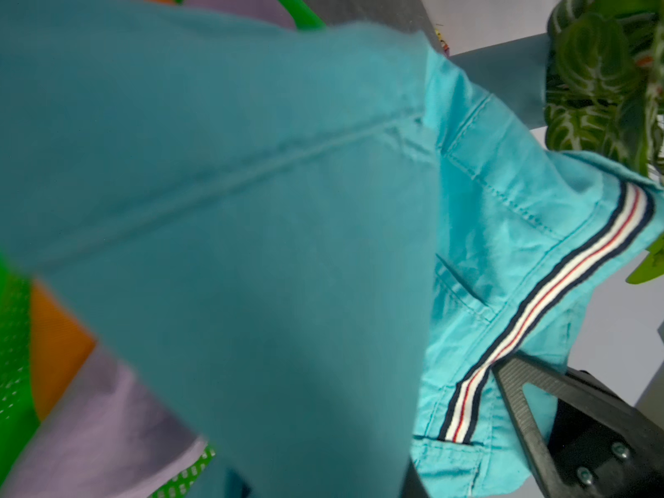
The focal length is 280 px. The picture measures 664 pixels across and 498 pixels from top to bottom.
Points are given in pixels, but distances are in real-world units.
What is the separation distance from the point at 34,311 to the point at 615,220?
0.957ft

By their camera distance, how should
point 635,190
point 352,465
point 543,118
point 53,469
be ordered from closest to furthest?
point 352,465 < point 635,190 < point 53,469 < point 543,118

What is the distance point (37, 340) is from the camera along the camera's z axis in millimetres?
165

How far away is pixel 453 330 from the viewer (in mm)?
136

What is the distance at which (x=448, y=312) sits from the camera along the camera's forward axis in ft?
0.441

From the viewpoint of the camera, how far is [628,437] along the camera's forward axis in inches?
4.80

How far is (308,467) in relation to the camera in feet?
0.210

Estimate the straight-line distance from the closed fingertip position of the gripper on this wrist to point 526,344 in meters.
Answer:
0.104

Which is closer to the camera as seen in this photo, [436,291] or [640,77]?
[436,291]

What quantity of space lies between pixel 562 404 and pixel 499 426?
3.5cm

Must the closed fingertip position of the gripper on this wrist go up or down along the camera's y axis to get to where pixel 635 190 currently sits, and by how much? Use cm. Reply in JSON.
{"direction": "up", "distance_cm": 7.2}

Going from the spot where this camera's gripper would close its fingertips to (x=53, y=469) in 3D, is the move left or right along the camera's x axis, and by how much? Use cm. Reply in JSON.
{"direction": "left", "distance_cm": 12.8}

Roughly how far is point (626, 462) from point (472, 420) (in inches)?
2.54

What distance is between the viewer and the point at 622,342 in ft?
2.081

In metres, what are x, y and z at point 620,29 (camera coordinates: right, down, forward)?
(0.181, -0.129, 0.164)

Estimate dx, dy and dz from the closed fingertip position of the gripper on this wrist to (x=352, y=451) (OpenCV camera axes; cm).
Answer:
(0.0, -0.4, -2.9)

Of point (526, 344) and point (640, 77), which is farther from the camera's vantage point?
point (640, 77)

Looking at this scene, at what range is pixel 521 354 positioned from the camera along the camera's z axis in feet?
0.464

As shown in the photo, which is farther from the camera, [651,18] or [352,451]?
[651,18]

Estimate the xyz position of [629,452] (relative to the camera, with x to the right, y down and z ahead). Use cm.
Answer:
(13.6, 8.7, 12.2)

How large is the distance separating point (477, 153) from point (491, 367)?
104 mm

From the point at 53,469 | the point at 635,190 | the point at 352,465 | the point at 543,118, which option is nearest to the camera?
the point at 352,465

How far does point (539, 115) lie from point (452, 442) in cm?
24.3

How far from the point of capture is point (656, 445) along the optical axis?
0.118m

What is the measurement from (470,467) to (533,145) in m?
0.160

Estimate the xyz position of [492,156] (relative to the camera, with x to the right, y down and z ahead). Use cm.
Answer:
(6.5, -3.5, 10.9)

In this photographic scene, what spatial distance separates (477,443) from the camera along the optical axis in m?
0.152
